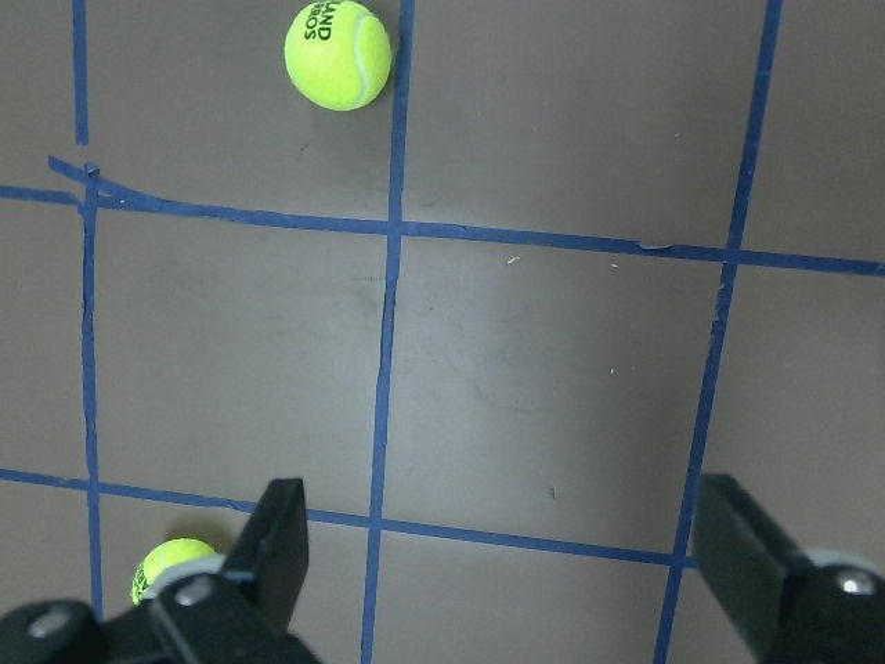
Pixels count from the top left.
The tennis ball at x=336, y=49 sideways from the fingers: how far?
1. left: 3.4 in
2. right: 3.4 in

1

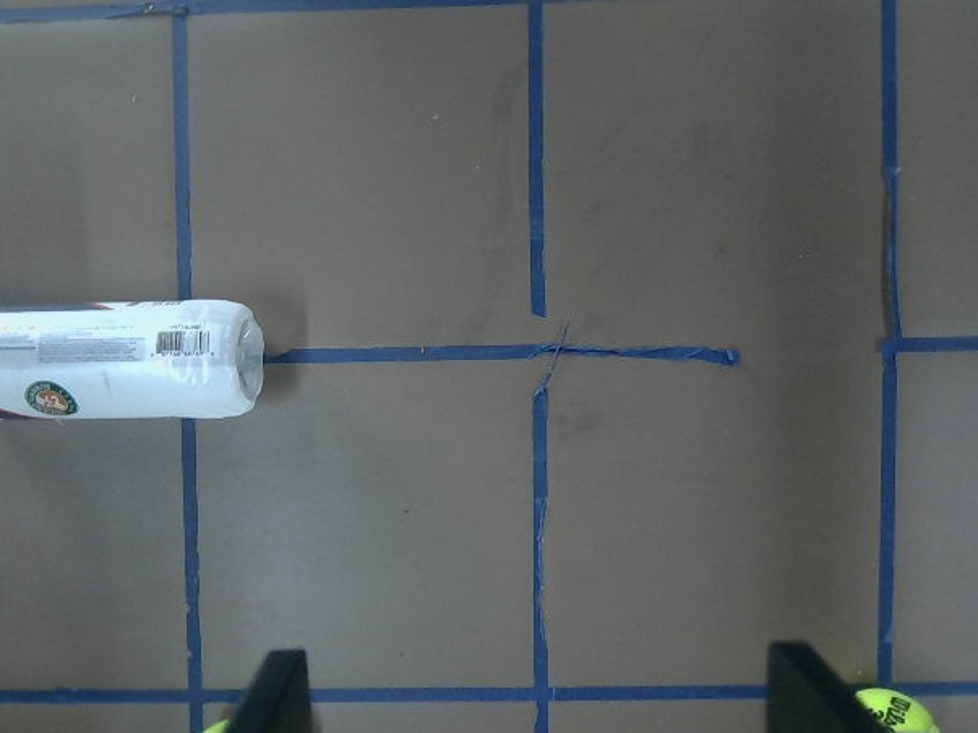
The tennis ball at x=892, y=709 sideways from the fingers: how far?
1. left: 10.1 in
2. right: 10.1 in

2

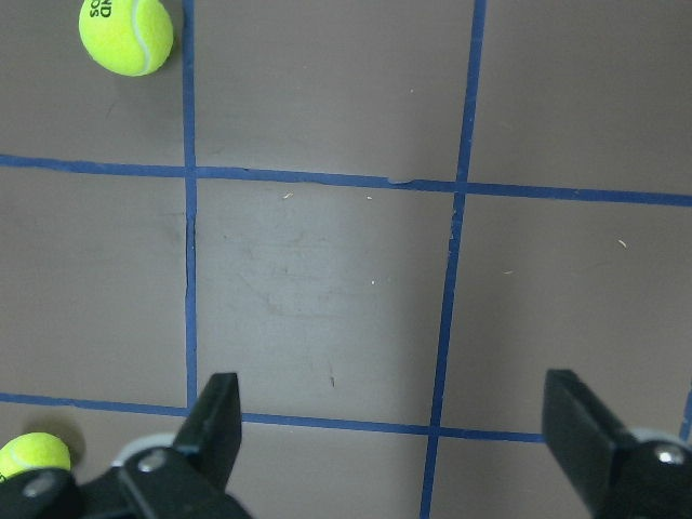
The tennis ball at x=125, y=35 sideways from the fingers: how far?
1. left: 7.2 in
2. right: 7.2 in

1

